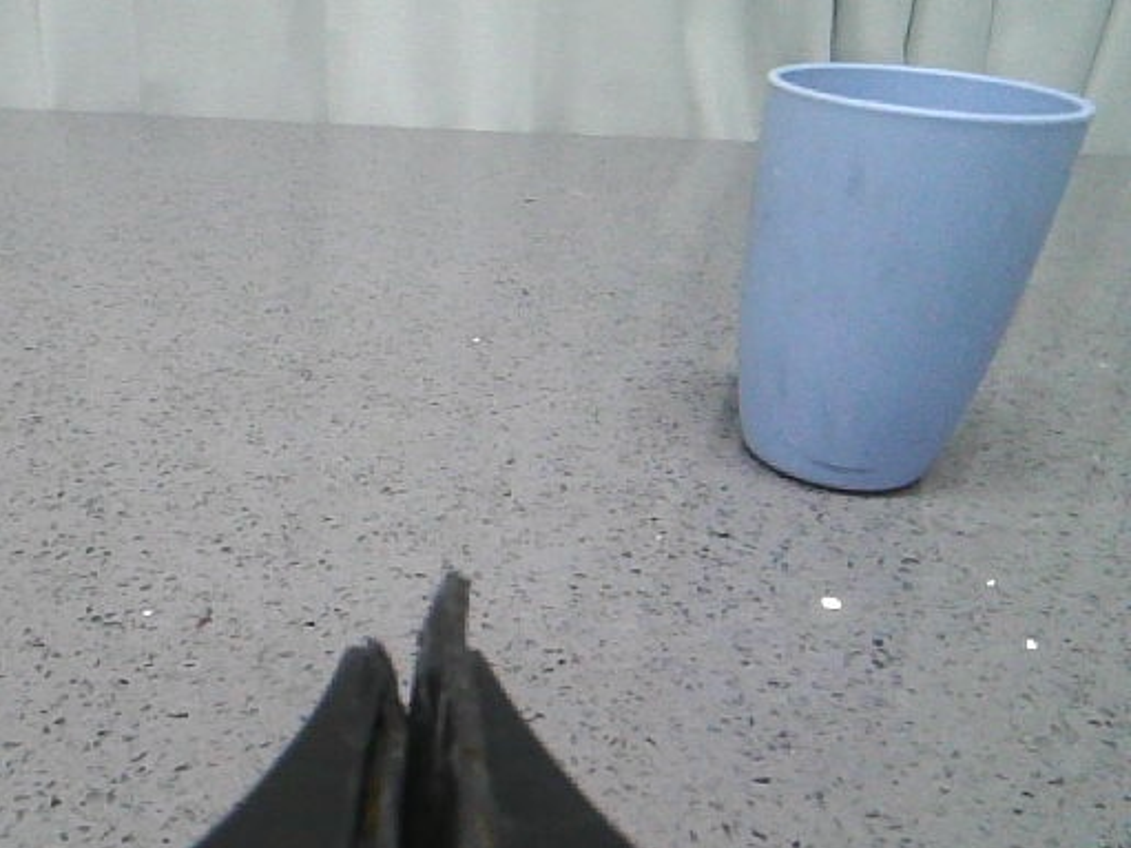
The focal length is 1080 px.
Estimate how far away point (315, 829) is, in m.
0.08
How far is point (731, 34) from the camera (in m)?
0.73
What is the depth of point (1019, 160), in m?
0.25
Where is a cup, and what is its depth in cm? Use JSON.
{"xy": [912, 184], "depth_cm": 25.6}
